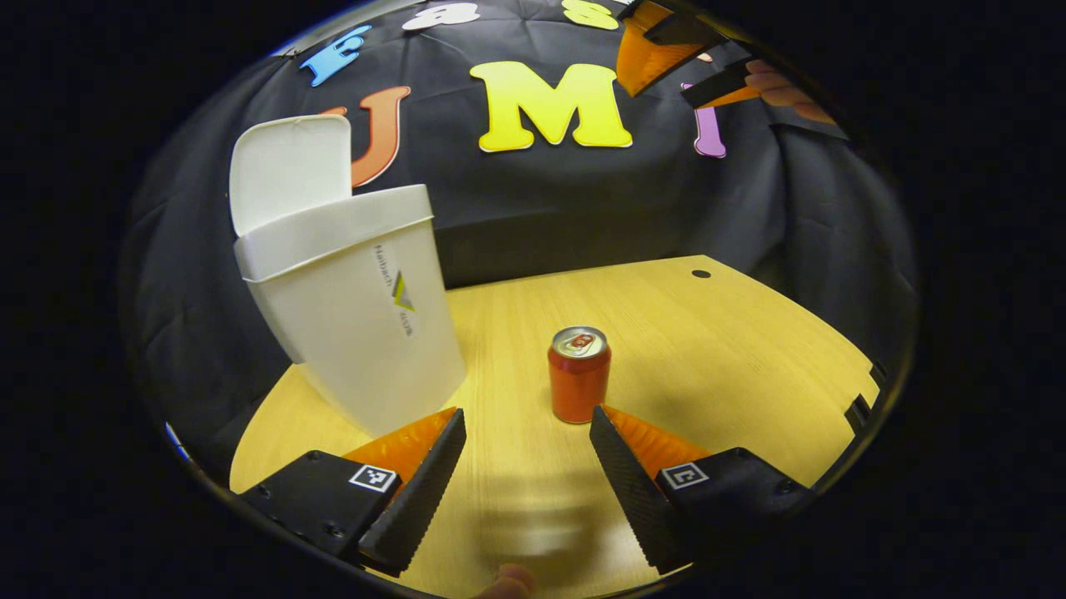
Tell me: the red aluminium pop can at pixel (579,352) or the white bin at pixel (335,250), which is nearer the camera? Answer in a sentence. Of the red aluminium pop can at pixel (579,352) and the white bin at pixel (335,250), the lower depth value goes to the white bin.
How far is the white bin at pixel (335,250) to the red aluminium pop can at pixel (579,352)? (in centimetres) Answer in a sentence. The red aluminium pop can at pixel (579,352) lies at a distance from the white bin at pixel (335,250) of about 22.5 centimetres.
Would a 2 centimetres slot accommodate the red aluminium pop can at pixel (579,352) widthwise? Nope.
